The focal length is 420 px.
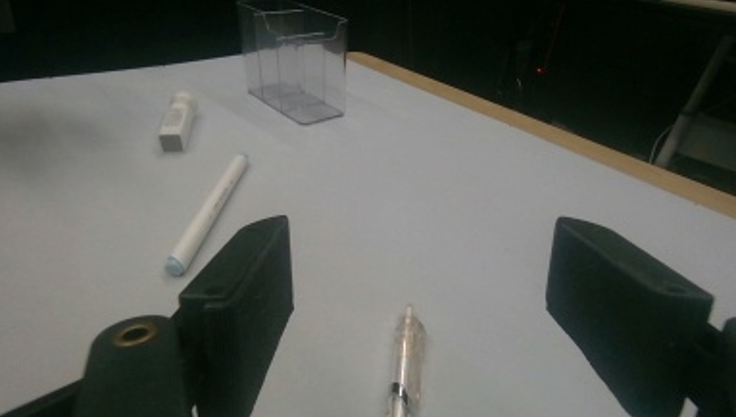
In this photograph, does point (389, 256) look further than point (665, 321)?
Yes

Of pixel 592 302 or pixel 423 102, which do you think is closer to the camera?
pixel 592 302

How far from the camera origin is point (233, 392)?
0.067 m

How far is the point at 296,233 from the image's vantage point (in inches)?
11.76

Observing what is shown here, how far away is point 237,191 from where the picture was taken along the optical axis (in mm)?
338

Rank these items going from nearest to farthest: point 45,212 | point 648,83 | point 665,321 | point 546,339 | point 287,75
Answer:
1. point 665,321
2. point 546,339
3. point 45,212
4. point 287,75
5. point 648,83

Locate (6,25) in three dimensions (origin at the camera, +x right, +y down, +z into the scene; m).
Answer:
(-0.244, -0.123, 0.288)

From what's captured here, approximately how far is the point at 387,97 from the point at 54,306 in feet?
1.370

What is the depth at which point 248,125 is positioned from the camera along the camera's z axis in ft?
1.450

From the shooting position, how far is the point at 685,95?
1.421 metres

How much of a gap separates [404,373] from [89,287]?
18.8 centimetres

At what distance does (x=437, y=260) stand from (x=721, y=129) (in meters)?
1.592

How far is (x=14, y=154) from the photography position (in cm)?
35.7

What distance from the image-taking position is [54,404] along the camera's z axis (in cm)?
5.4

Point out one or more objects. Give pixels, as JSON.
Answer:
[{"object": "clear plastic pen", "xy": [400, 391]}]

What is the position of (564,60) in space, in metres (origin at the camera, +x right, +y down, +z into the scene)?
(0.887, -0.670, 1.880)

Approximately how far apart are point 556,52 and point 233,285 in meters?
2.169

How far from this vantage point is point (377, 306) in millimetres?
247
